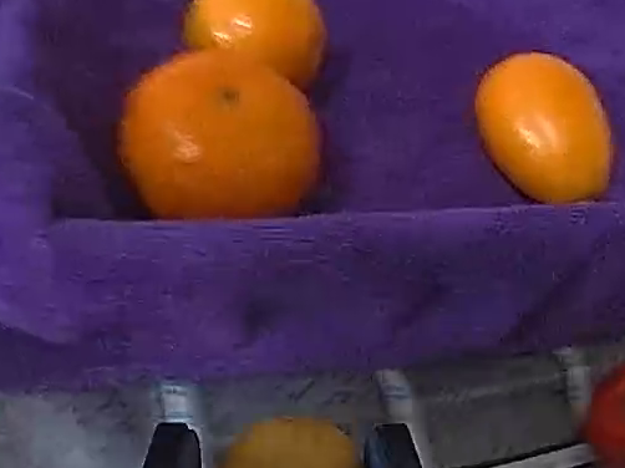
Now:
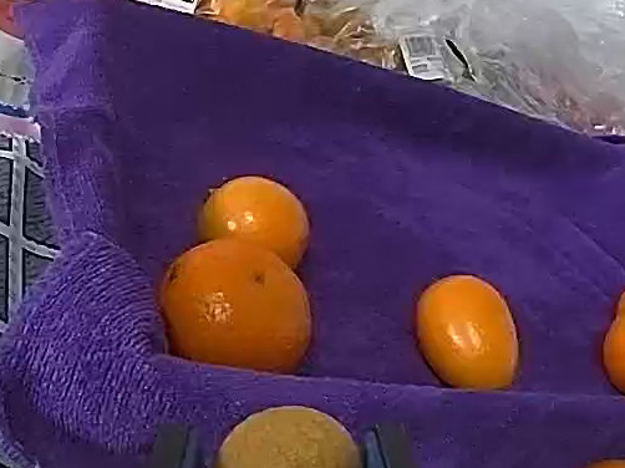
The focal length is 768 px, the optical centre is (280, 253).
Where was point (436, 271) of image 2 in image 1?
[498, 54]
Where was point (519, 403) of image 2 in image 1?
[609, 219]
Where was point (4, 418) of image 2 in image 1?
out of view
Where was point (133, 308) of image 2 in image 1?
[30, 167]
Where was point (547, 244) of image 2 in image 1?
out of view
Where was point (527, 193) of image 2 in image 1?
out of view
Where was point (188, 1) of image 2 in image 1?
out of view
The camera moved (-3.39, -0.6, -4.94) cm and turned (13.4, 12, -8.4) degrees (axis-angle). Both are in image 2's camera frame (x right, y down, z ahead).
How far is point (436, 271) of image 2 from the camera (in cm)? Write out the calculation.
Match in image 1: (498, 54)
Lens distortion: too large to triangulate
Estimated depth ~ 29.8 cm
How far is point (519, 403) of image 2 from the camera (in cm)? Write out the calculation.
Match in image 1: (609, 219)
Lens distortion: too large to triangulate
Estimated depth ~ 19.5 cm
